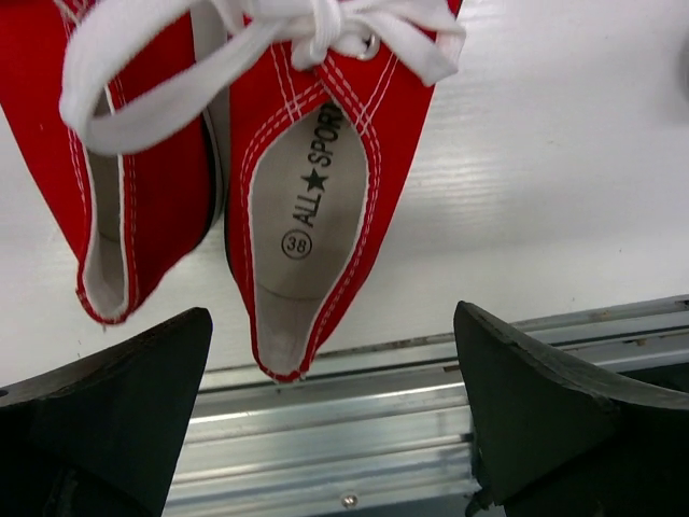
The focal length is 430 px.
Input: How much distance separates the camera from the point at (248, 36)?
Output: 0.089 m
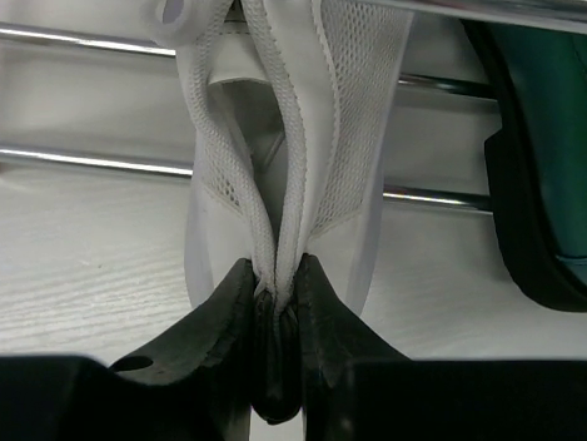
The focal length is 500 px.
Input: How much distance separates the camera from the point at (553, 100)?
Output: 0.184 m
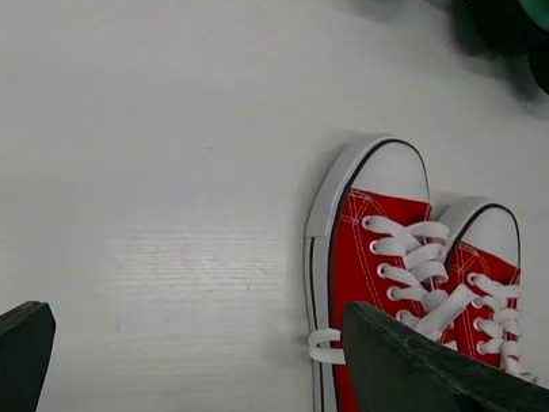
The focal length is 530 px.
Input: How much distance separates the camera from the point at (458, 134)?
Output: 0.476 m
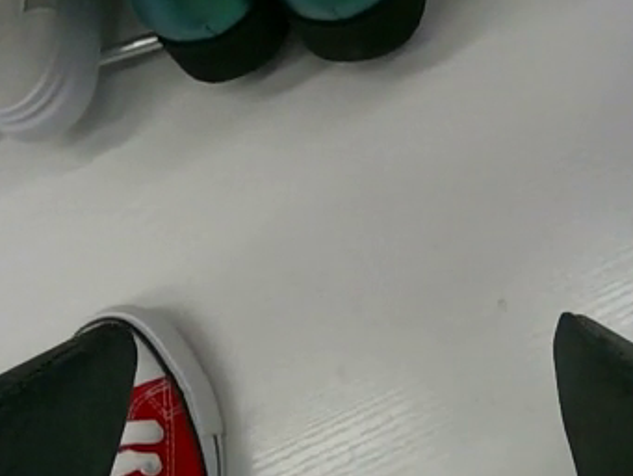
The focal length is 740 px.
Input: How much distance separates the camera from the point at (192, 423)?
Output: 0.370 m
